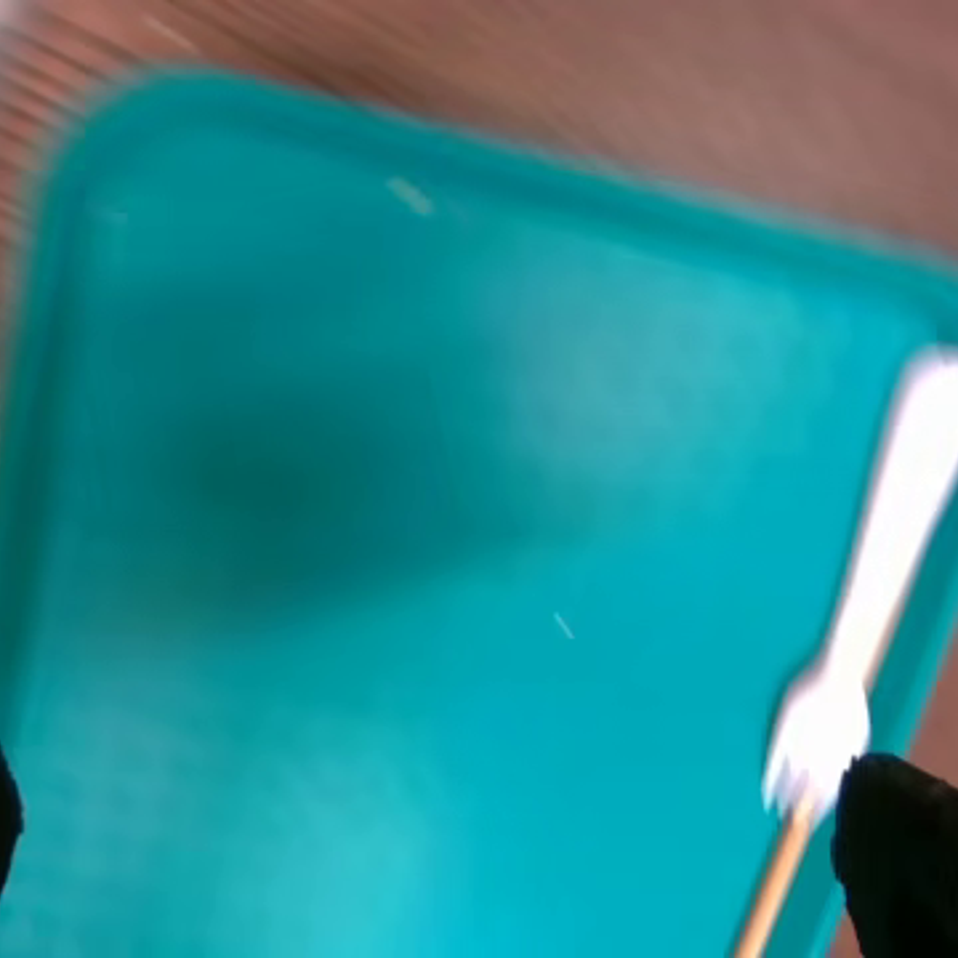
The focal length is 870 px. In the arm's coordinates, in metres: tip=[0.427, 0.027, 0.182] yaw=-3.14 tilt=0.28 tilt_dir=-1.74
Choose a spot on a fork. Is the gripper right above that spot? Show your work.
Fork: pixel (818, 741)
Going straight down, the gripper lands at: (398, 483)
Error right in the picture ≈ 0.138 m
Error up in the picture ≈ -0.083 m
Picture right, in the arm's axes = (cos(yaw), sin(yaw)) = (cos(-3.14), sin(-3.14)) = (-1.000, -0.002)
Picture up, in the arm's axes = (-sin(yaw), cos(yaw)) = (0.002, -1.000)
Move = error right × picture right + error up × picture up = 0.138 × (-1.000, -0.002) + (-0.083) × (0.002, -1.000) = (-0.138, 0.083) m
Target = tip + move = (0.427, 0.027) + (-0.138, 0.083) = (0.289, 0.110) m
Distance to move = √((-0.138)² + 0.083²) = 0.161 m
Lined up (within 0.02 m)? 0.161 ≥ 0.02, so no
